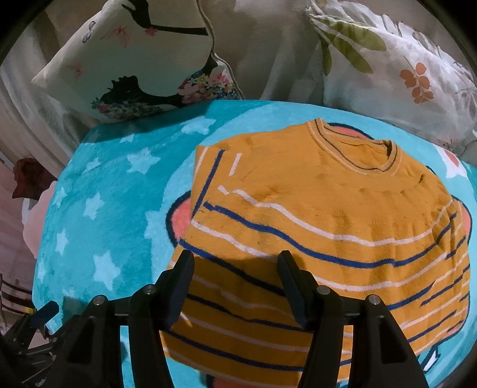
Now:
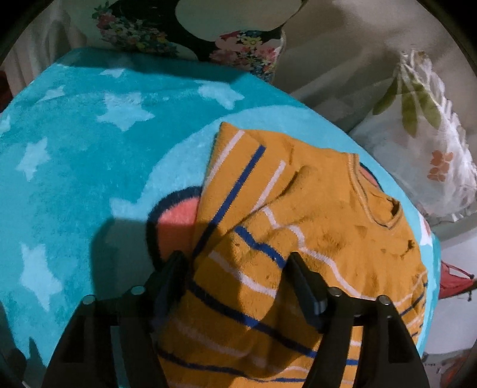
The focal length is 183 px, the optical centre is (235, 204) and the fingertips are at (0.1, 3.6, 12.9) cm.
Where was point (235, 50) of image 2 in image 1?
[194, 90]
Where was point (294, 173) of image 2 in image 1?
[253, 157]
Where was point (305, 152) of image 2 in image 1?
[265, 138]
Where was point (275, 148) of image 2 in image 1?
[238, 146]
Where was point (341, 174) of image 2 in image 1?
[305, 141]
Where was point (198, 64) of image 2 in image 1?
[180, 110]
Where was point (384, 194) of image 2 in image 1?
[370, 140]
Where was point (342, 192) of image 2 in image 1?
[311, 156]
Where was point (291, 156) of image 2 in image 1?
[252, 146]
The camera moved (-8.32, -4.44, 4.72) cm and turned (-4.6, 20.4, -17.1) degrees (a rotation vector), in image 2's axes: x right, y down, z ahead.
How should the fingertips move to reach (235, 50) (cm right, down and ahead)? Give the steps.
Match in image 1: (194, 90)
Lens distortion: large, but it has little effect on this depth
With the camera's turn undone = (194, 90) rotated by (4.6, -20.4, 17.1) degrees = (160, 33)
Shift in x = 160 - 235 = -75 px
Pixels from centre = 160 - 235 = -75 px
Depth = (focal length * move right - pixels from centre * move ahead) / shift = (183 * (-8.32) - (-75) * 4.72) / (-75) = (-1522.56 - (-354)) / (-75) = -1168.56 / (-75) = 15.6 cm
Right of the camera: about -0.1 cm
Down from the camera: about -17.9 cm
Offset = (right, down, depth) - fingertips = (-0.1, -17.9, 15.6) - (0.1, 3.6, 12.9) = (-0.2, -21.5, 2.7) cm
If I closed now, would that point be between the fingertips? no
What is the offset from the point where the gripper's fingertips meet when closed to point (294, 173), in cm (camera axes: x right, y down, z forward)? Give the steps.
Match in image 1: (253, 157)
Lens distortion: small
With the camera's turn undone = (253, 157) rotated by (4.6, -20.4, 17.1) degrees = (203, 138)
Shift in x = 203 - 294 = -91 px
Pixels from centre = 203 - 235 = -32 px
Depth = (focal length * move right - pixels from centre * move ahead) / shift = (183 * (-8.32) - (-32) * 4.72) / (-91) = (-1522.56 - (-151.04)) / (-91) = -1371.52 / (-91) = 15.1 cm
Right of the camera: about 5.1 cm
Down from the camera: about -2.7 cm
Offset = (right, down, depth) - fingertips = (5.1, -2.7, 15.1) - (0.1, 3.6, 12.9) = (5.0, -6.3, 2.2) cm
If I closed now, would that point be between the fingertips? no
